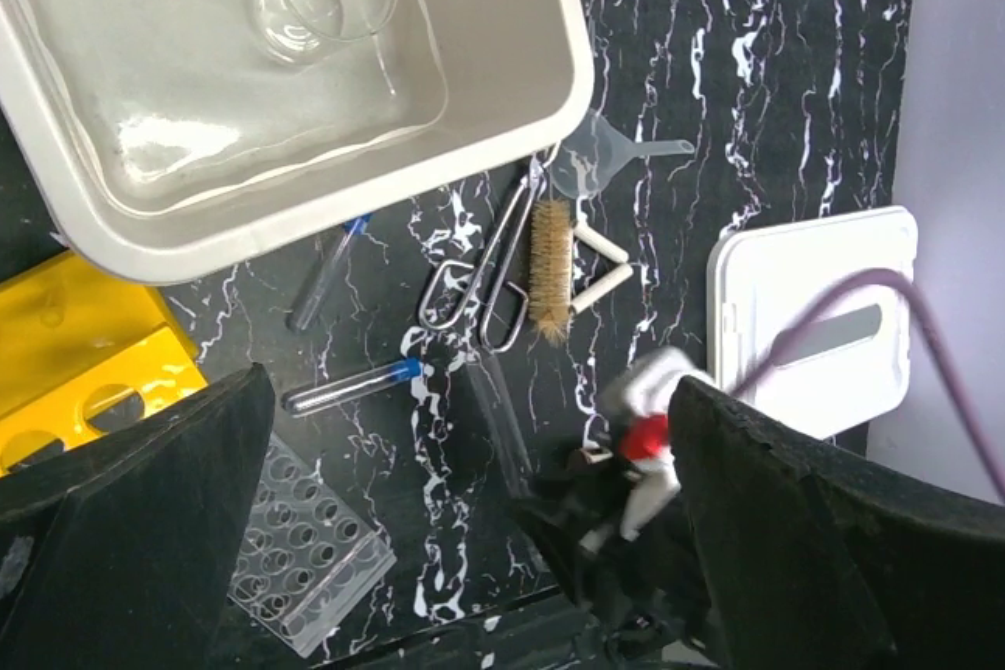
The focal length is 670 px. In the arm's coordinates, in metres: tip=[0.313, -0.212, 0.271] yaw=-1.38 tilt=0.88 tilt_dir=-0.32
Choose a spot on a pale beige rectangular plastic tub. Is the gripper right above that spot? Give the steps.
Pale beige rectangular plastic tub: pixel (504, 10)
Where the gripper would land: (232, 278)
Offset right in the image: about 0.101 m
Offset up in the image: about 0.127 m
Image right, in the arm's axes = (cos(yaw), sin(yaw)) = (cos(-1.38), sin(-1.38)) = (0.190, -0.982)
Image up, in the arm's axes = (-sin(yaw), cos(yaw)) = (0.982, 0.190)
Move = offset right * image right + offset up * image up = 0.101 * (0.190, -0.982) + 0.127 * (0.982, 0.190) = (0.144, -0.075) m
New position = tip + move = (0.313, -0.212) + (0.144, -0.075) = (0.457, -0.287) m
Length of the move = sqrt(0.144^2 + (-0.075)^2) = 0.162 m
Lined up (within 0.02 m)? 0.162 >= 0.02, so no
